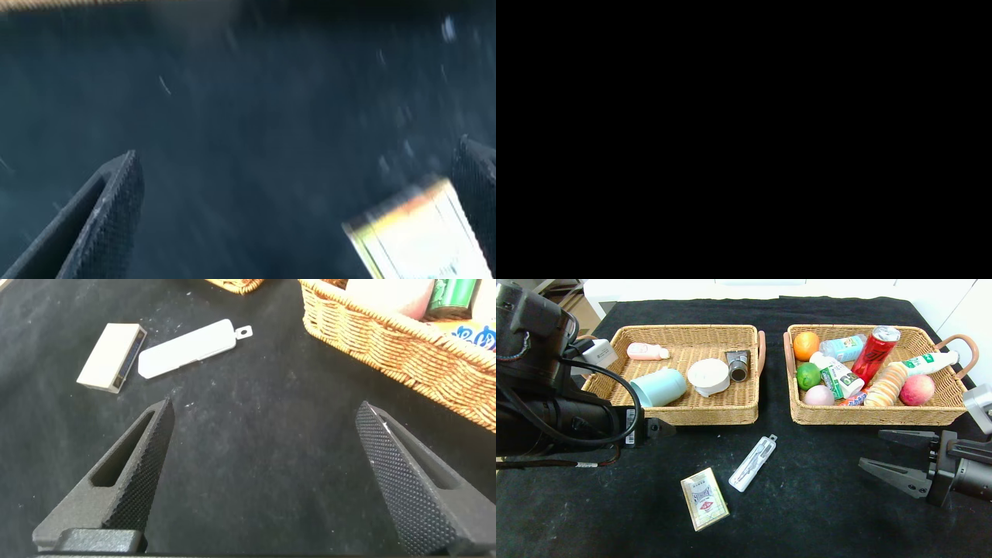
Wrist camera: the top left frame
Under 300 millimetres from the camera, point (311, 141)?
yes
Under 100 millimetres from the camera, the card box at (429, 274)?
no
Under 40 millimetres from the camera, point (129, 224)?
no
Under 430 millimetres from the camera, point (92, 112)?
yes
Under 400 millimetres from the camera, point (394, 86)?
yes
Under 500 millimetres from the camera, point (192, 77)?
yes
